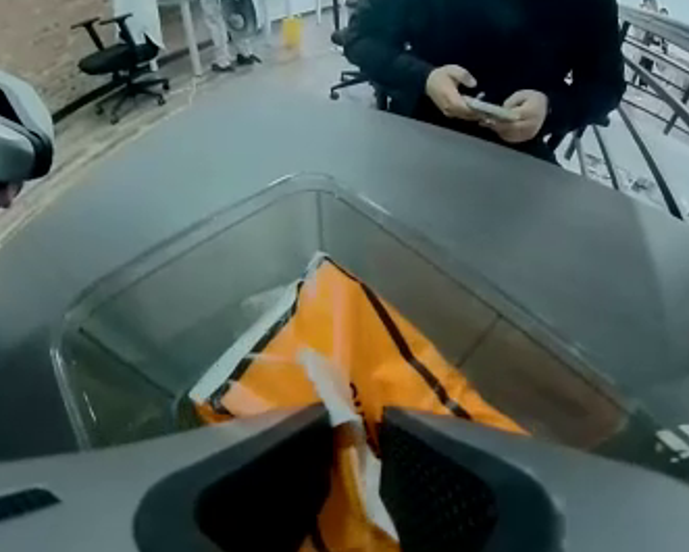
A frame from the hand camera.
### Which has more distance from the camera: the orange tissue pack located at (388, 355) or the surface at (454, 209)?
the surface at (454, 209)

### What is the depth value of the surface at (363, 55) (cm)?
about 59.7 centimetres

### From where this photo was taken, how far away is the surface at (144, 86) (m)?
about 2.124 metres

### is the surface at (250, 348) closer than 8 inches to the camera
yes

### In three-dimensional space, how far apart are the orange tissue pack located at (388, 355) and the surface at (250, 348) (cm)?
about 5.7 centimetres

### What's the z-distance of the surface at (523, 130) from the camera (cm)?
about 48.6 centimetres

